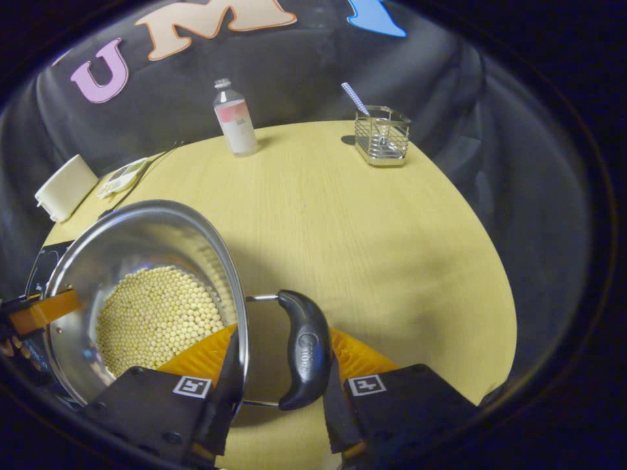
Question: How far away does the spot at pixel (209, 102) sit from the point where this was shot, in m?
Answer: Looking through the camera, the spot at pixel (209, 102) is about 0.400 m away.

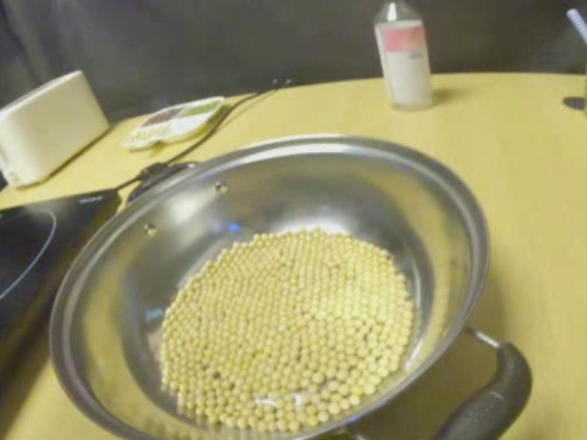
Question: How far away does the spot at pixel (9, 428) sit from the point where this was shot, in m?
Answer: Looking through the camera, the spot at pixel (9, 428) is about 0.269 m away.

